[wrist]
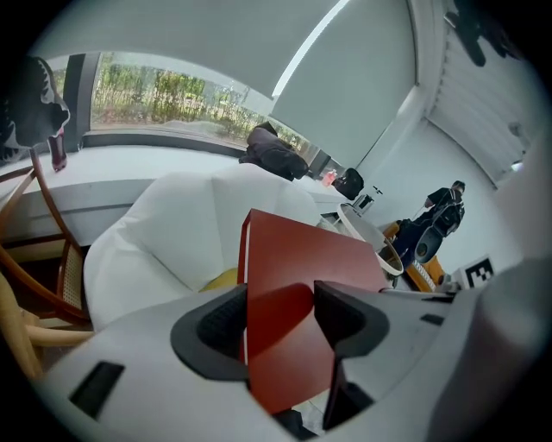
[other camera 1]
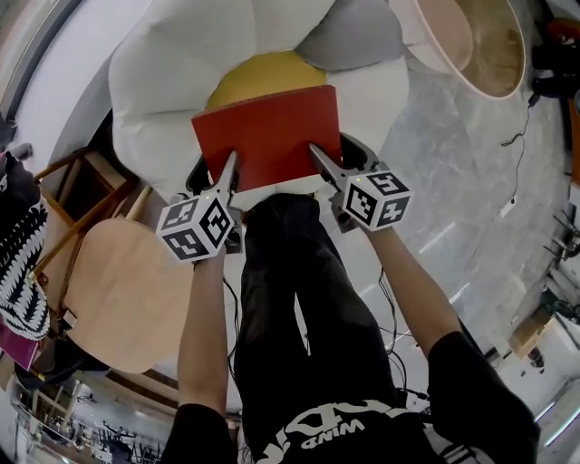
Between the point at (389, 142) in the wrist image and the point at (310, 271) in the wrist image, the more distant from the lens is the point at (389, 142) in the wrist image.
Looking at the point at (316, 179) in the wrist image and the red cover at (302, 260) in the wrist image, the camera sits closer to the red cover at (302, 260) in the wrist image.
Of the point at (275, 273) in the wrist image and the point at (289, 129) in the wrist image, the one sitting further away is the point at (289, 129) in the wrist image.
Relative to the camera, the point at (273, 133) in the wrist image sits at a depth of 28.9 inches.
